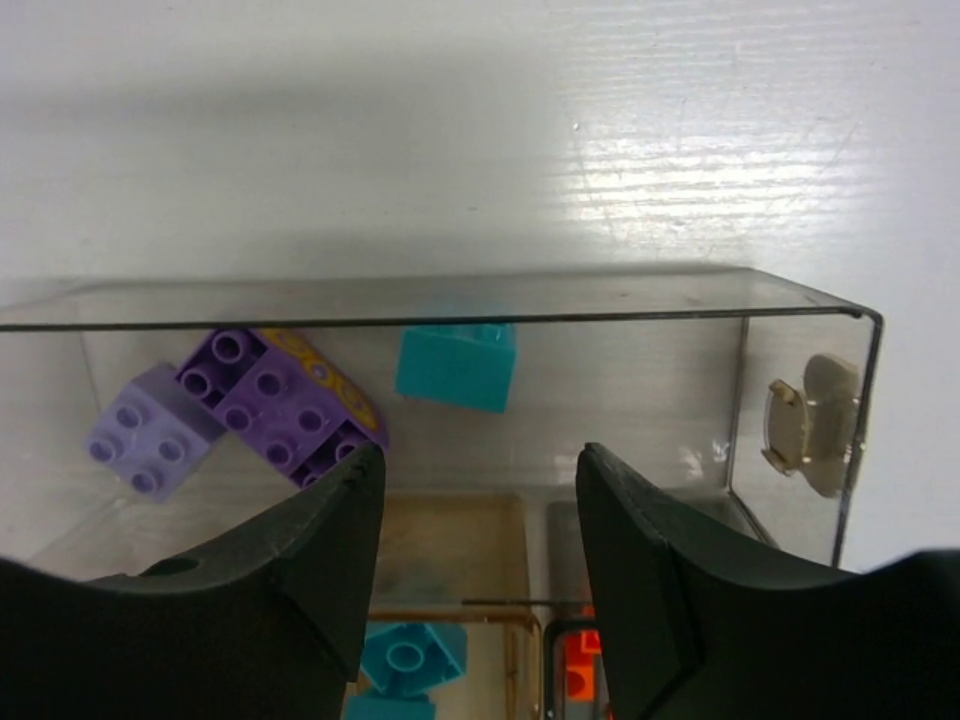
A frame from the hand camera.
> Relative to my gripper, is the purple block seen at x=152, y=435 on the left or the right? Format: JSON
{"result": "left"}
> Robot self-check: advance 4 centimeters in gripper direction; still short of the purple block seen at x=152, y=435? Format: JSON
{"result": false}
